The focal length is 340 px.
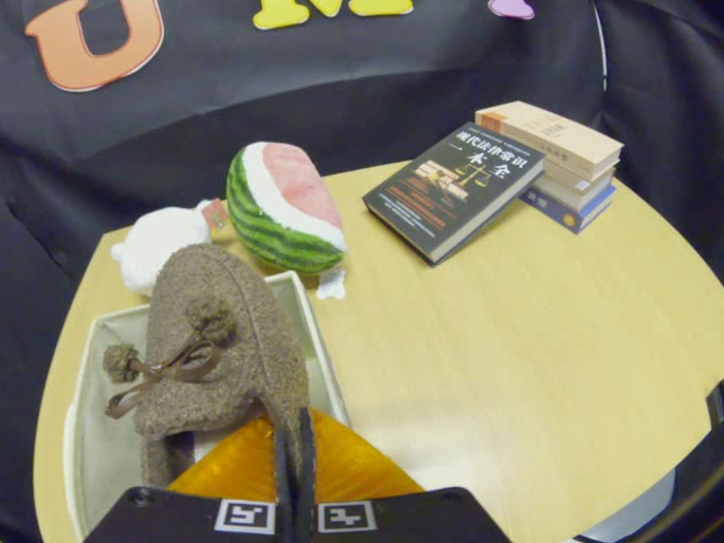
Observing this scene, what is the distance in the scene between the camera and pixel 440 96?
27.66 inches

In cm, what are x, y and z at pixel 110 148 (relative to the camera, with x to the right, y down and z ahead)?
(-53.5, -31.1, 54.3)

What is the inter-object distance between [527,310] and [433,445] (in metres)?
0.225

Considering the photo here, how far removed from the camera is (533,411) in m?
0.299

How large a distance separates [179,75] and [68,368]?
668mm

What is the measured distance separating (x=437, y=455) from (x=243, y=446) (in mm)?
255

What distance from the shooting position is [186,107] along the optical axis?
0.550 metres

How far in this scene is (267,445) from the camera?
0.342 feet

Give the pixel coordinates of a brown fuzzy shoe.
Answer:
(230, 329)

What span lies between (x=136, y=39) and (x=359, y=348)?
0.769 m

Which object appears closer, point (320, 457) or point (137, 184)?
point (320, 457)

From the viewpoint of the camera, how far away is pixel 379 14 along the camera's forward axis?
52.2cm

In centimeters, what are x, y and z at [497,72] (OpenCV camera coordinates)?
(38.3, -58.2, 68.9)

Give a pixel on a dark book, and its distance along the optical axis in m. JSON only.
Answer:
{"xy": [452, 188], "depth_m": 0.496}

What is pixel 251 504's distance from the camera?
0.206ft

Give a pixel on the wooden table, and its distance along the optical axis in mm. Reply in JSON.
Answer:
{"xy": [553, 371], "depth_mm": 330}

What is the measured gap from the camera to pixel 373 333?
0.408 meters

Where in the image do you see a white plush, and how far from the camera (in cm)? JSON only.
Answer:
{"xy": [156, 241], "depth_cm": 39.9}

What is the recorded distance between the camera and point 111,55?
1.318ft

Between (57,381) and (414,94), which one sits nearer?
(57,381)

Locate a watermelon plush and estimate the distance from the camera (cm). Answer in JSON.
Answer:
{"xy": [286, 208], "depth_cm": 40.6}

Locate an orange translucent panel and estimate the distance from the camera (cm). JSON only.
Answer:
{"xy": [357, 471], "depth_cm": 9.0}

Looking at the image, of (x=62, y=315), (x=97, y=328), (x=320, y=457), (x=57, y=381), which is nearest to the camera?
(x=320, y=457)
